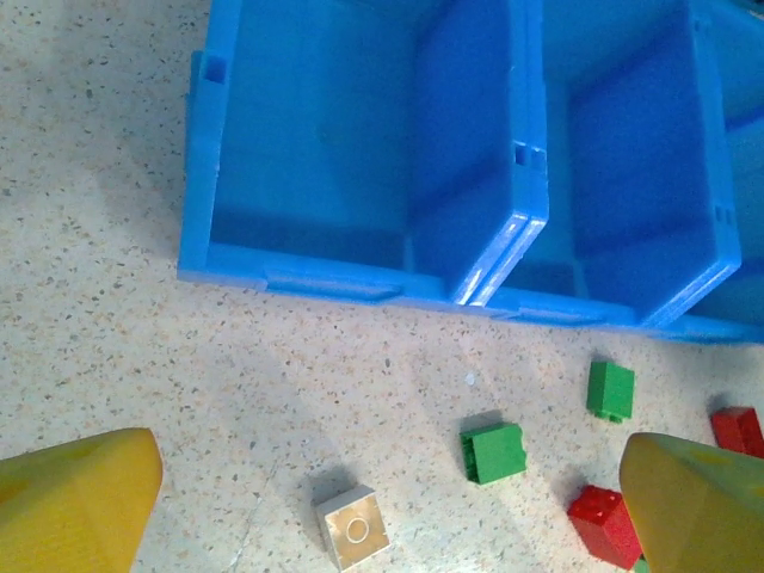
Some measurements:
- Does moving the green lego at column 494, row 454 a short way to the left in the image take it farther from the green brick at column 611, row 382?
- Yes
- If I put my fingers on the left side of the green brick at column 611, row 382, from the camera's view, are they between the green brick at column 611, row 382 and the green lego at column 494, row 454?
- Yes
